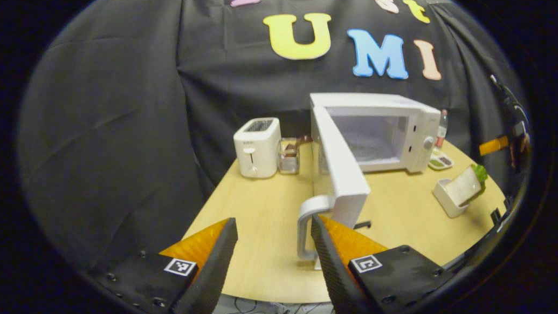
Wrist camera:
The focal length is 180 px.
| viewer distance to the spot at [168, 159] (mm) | 722 |
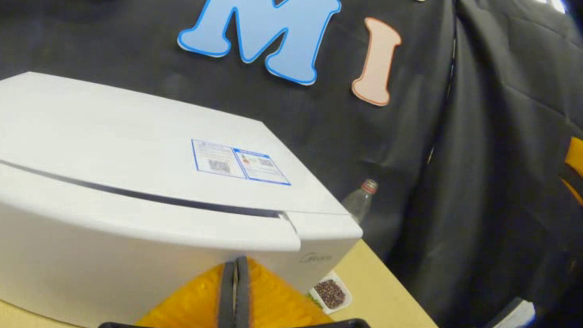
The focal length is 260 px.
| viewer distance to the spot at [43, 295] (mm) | 107 |
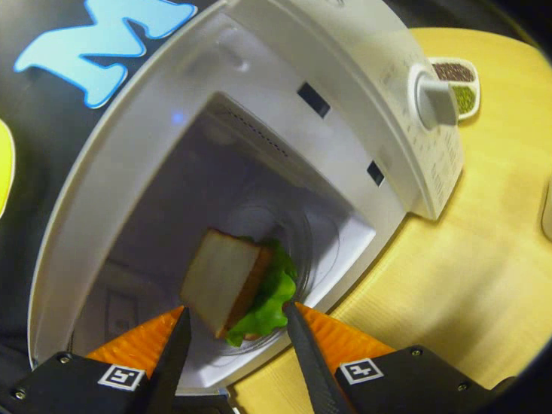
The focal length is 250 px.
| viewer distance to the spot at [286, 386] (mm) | 206 |
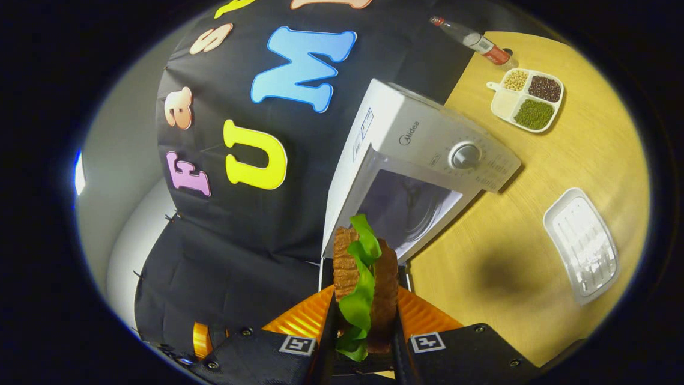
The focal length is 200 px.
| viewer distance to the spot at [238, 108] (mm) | 570 |
